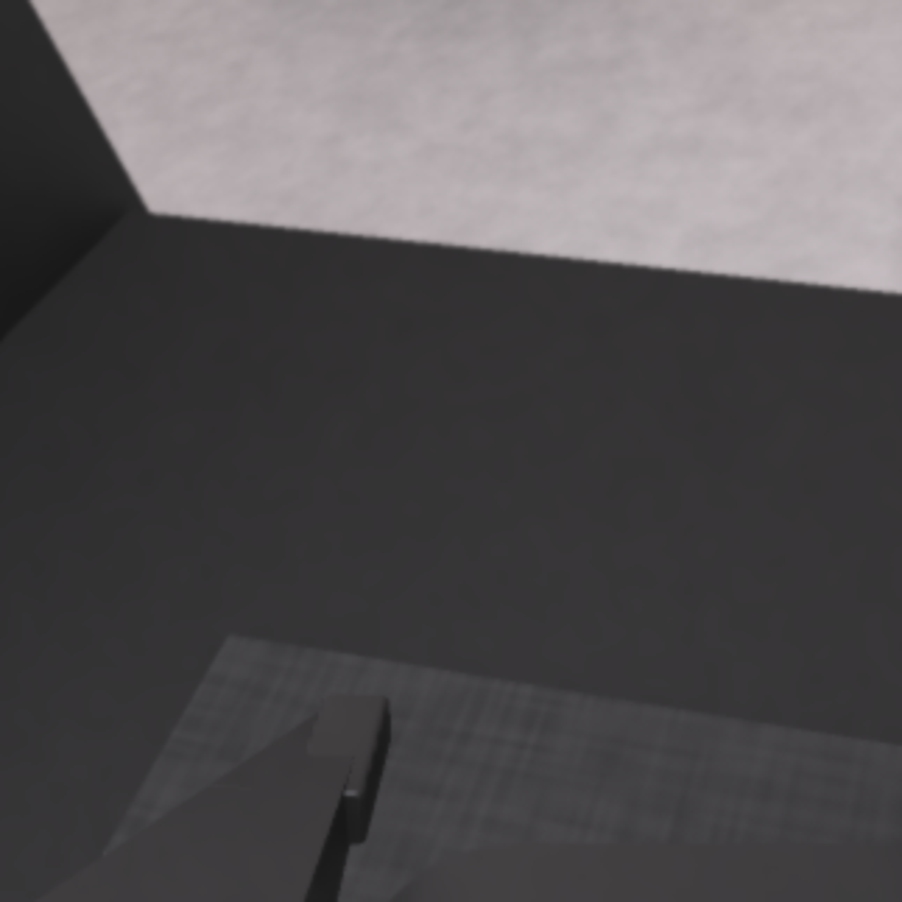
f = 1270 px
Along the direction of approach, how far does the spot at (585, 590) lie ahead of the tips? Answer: Close to 11.1 inches.
